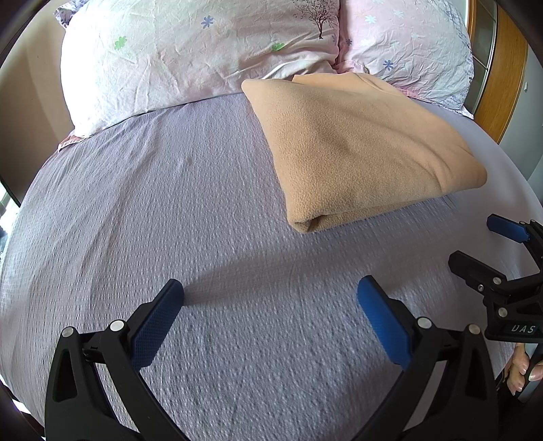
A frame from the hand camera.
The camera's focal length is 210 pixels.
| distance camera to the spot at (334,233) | 137mm. |
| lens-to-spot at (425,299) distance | 107mm. |
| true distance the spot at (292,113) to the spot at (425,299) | 159mm. |
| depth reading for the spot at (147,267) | 123mm. |
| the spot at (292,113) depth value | 135mm. |
